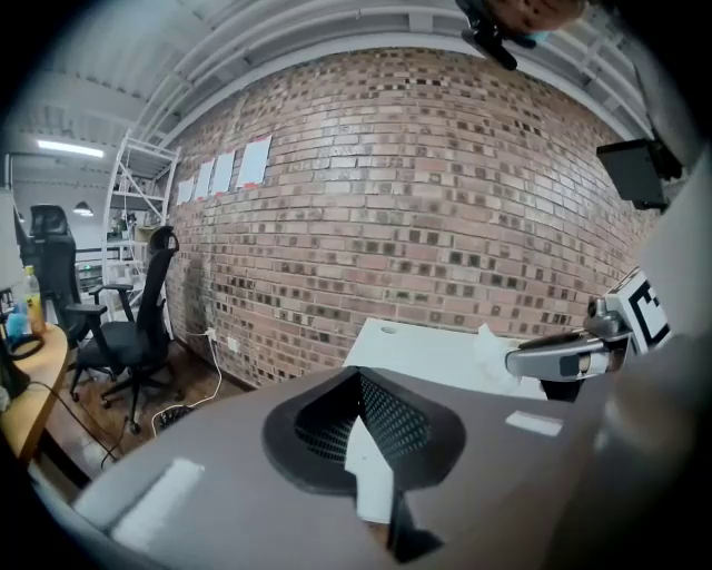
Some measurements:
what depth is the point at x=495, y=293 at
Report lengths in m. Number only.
0.549
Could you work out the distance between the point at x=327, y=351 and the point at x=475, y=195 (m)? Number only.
0.921
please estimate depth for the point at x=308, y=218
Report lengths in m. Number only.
0.698
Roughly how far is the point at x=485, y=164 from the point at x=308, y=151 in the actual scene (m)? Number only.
0.784
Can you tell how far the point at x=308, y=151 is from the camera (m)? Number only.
0.663
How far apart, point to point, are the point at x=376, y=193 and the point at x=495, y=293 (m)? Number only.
0.622
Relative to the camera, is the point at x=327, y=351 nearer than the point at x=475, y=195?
no
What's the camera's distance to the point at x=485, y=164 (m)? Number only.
0.494
